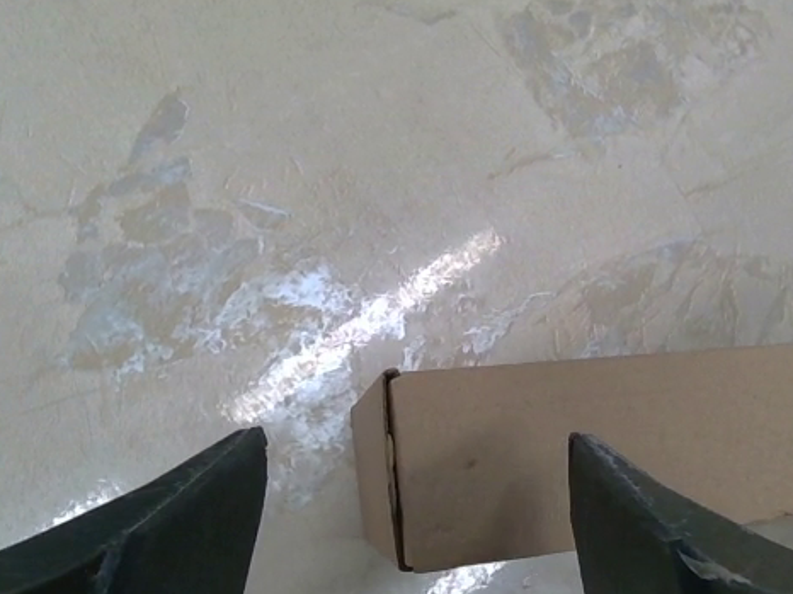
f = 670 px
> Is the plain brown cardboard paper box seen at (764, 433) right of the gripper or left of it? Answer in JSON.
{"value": "right"}
